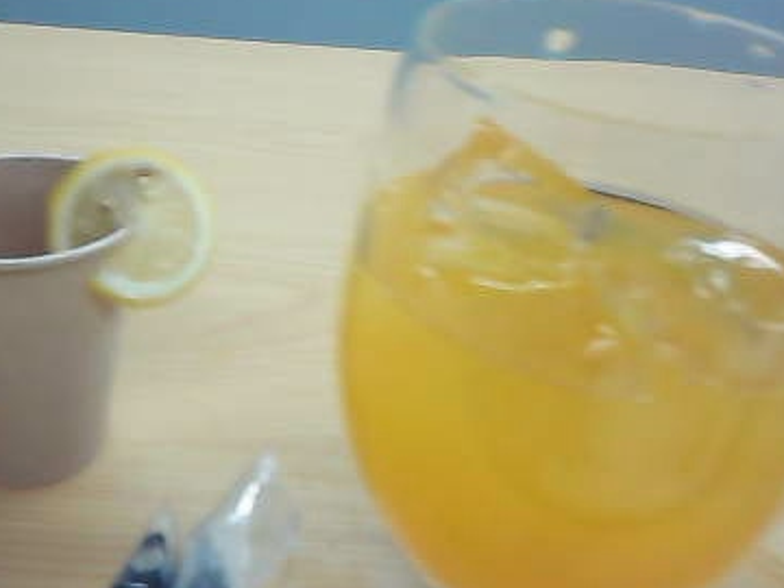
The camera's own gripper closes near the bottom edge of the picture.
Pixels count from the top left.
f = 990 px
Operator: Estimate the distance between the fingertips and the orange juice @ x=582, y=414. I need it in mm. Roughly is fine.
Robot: Approx. 67 mm.
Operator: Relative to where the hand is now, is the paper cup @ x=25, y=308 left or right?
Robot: Left.
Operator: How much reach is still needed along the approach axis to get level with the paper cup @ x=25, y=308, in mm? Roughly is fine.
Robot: Approx. 170 mm.
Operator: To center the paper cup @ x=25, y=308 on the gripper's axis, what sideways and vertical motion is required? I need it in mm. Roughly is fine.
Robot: Left 65 mm; down 94 mm.
